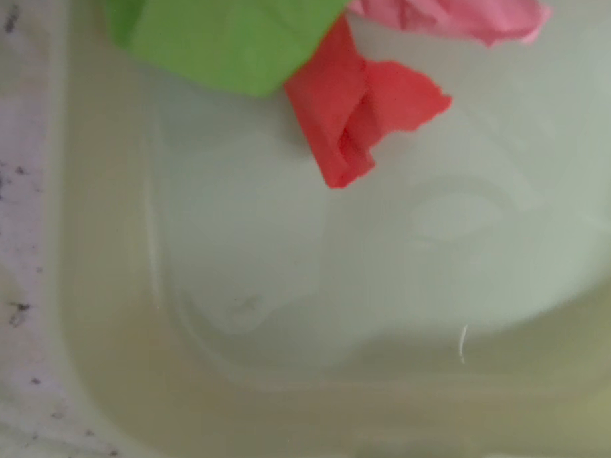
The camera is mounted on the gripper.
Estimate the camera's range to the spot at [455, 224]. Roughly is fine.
96 millimeters
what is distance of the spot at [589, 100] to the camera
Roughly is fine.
91 millimeters
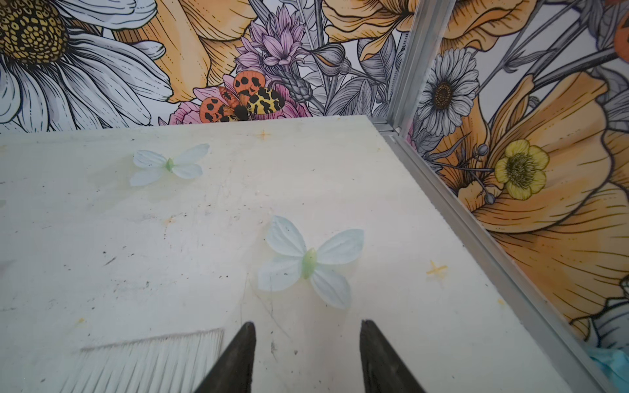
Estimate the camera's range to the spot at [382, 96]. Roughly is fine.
443 millimeters
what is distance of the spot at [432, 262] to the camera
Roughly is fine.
220 millimeters
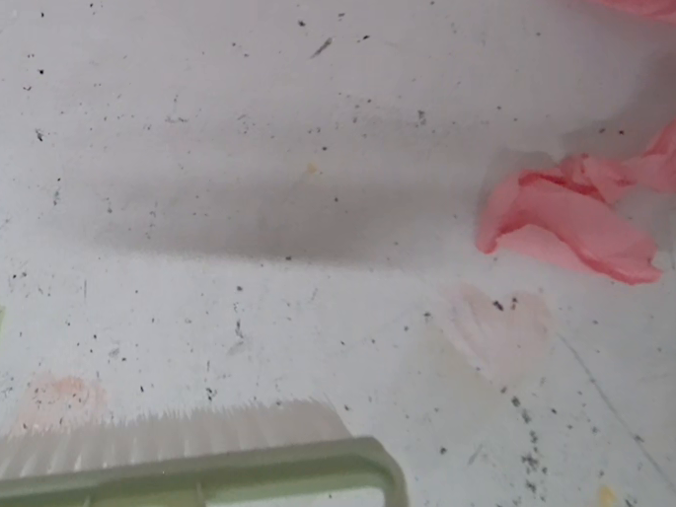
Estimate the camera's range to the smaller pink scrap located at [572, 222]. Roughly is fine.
260 millimeters
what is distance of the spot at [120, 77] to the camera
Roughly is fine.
288 millimeters
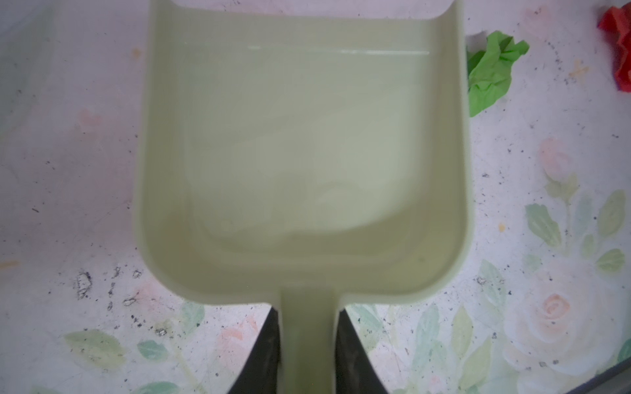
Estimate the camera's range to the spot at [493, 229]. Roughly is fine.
210 millimeters
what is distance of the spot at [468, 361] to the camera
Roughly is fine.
205 millimeters
